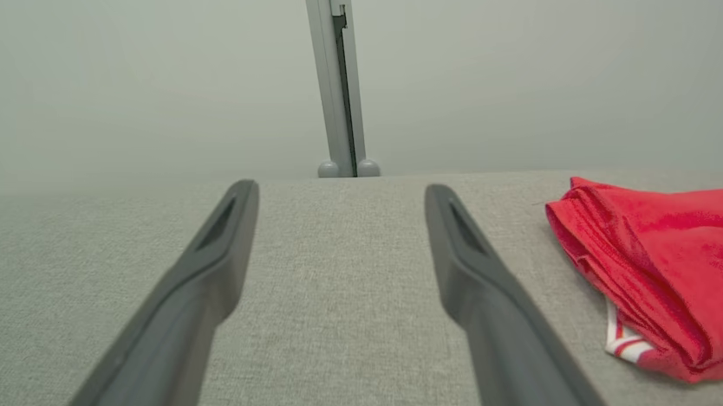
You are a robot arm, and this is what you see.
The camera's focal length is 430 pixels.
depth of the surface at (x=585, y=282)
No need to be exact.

28 cm.

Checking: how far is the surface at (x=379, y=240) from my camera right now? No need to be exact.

34 cm.

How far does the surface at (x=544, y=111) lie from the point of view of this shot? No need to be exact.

65 cm.

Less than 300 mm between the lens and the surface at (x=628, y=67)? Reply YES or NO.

NO.

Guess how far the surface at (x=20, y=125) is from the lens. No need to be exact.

79 cm.

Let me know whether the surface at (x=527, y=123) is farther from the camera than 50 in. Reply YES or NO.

NO.

